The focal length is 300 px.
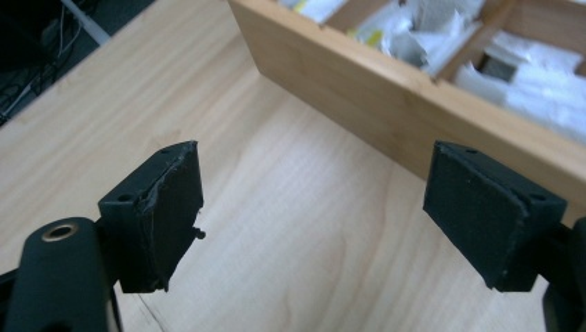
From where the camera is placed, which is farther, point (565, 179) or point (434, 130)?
point (434, 130)

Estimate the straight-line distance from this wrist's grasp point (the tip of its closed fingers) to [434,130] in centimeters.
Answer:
7.5

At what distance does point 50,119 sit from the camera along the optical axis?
30.1cm

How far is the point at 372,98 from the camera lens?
164 mm

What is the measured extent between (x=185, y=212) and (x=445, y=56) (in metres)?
0.147

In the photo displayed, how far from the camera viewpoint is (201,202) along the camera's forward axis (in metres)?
0.095

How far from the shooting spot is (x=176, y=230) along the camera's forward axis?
7.9cm

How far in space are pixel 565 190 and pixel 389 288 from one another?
9.6 cm

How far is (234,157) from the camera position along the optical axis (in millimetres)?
231

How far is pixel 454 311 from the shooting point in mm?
158

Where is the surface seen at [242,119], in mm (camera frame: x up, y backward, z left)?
(38, -246, 41)

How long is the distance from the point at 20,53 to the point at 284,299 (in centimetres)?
170.6

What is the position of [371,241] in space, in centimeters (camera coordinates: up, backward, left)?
(-4.6, -18.2, -4.7)

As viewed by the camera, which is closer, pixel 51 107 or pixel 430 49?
pixel 430 49

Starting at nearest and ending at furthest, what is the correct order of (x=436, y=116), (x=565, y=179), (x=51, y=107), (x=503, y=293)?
(x=565, y=179)
(x=436, y=116)
(x=503, y=293)
(x=51, y=107)

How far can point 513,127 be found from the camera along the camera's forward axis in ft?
0.384

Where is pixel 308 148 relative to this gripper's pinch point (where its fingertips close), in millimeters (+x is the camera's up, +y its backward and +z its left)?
(8, -112, -7)

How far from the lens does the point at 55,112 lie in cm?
30.4

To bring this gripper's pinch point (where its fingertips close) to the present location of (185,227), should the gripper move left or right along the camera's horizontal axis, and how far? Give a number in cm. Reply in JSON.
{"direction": "left", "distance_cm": 3.5}

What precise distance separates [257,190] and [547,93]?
172 millimetres

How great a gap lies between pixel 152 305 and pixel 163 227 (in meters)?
0.155

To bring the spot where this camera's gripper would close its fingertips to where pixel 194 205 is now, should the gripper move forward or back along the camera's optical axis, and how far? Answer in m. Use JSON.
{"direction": "back", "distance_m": 0.018}

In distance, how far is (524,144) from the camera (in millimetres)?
114

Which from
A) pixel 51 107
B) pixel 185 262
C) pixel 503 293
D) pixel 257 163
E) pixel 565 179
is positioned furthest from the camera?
pixel 51 107

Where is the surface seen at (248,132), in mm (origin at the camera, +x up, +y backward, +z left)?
(27, -239, 36)

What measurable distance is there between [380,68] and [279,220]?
0.113 metres

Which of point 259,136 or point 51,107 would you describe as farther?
point 51,107
